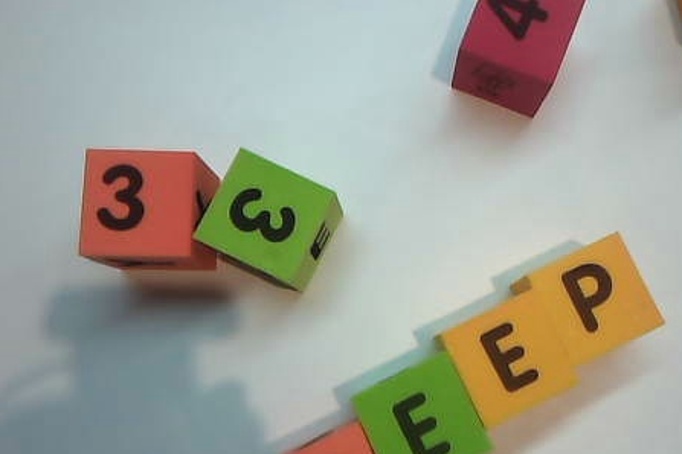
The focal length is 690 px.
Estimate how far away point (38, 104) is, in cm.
38.1
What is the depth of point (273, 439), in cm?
36.4
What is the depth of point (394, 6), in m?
0.397
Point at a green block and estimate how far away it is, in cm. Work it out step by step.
Position in the image: (418, 418)
Endpoints: (374, 447), (471, 399)
Span in pixels = √((471 - 374)² + (447 - 399)²) = 108 px
True span ≈ 5.0 cm
Depth = focal length × true span / span in pixels = 690 × 5.0 / 108 = 31.9 cm
